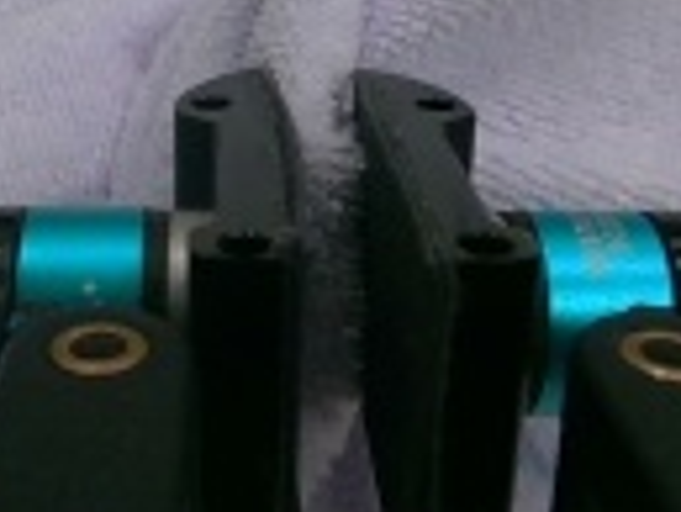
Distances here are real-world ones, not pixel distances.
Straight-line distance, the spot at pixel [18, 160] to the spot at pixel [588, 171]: 6 centimeters.
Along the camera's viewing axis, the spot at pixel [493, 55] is 14 centimeters out.
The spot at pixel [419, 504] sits 9 centimeters from the camera.
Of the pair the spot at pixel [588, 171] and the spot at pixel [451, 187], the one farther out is the spot at pixel [588, 171].
